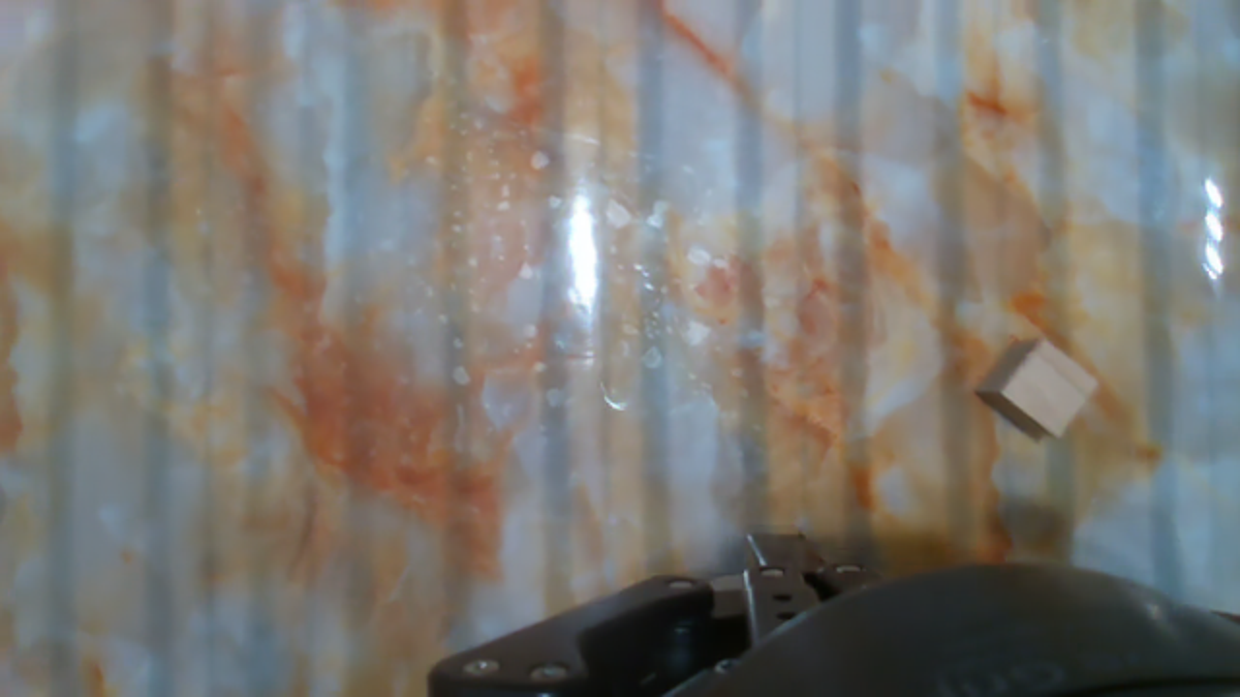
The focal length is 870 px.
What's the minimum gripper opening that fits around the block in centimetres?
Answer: 3.7
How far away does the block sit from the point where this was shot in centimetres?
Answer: 36.4
